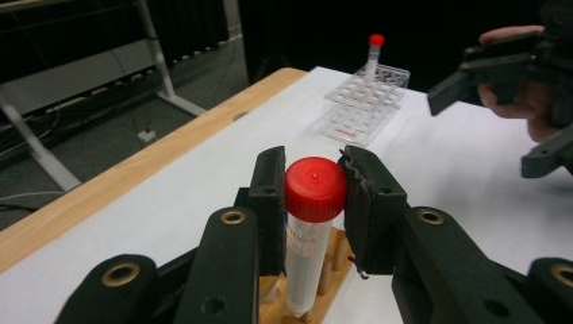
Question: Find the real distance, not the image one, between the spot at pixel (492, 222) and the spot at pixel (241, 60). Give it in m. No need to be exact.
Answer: 2.2

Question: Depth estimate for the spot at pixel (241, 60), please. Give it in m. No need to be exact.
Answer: 2.3

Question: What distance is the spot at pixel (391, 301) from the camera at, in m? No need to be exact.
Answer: 0.3

